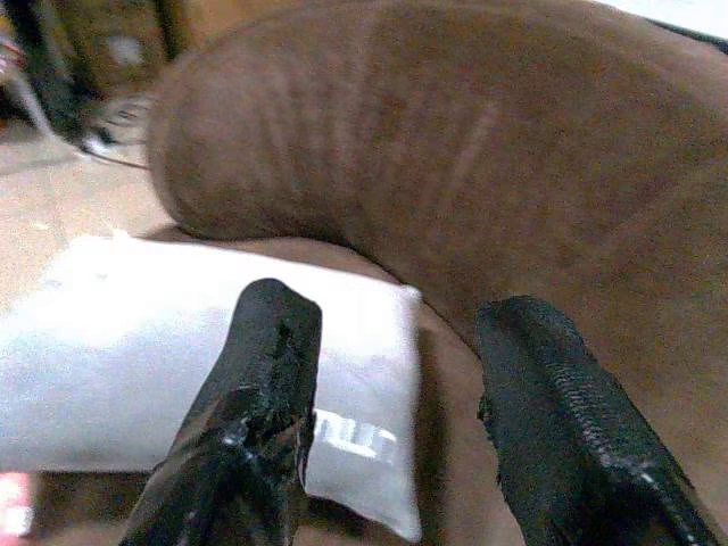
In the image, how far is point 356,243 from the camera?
708mm

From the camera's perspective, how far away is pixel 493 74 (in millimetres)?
513

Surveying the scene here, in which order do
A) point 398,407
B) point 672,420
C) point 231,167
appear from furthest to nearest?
point 231,167 > point 398,407 > point 672,420

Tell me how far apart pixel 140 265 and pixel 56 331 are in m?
0.088

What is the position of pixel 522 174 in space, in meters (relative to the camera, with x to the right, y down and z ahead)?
(0.166, -0.100, 0.483)

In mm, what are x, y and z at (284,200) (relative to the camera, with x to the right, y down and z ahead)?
(-120, -105, 700)

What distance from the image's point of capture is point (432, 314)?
629 millimetres

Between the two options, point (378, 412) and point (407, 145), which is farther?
point (407, 145)

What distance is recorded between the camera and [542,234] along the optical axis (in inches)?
18.25

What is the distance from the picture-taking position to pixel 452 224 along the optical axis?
0.556m

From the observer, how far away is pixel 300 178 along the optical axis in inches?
26.71

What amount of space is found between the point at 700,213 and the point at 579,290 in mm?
110

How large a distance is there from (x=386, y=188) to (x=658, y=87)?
1.041 ft

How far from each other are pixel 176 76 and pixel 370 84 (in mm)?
270

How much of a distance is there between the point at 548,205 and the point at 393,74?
268 millimetres

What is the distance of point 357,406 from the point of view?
0.357 metres

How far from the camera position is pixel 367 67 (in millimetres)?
602

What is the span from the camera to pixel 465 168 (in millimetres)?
534

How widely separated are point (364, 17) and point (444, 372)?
0.469 m

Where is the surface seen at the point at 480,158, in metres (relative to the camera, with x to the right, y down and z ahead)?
(0.131, -0.126, 0.520)

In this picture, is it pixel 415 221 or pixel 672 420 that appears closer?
pixel 672 420

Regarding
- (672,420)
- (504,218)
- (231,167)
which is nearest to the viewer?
(672,420)

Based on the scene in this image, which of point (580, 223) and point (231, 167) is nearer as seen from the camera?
point (580, 223)
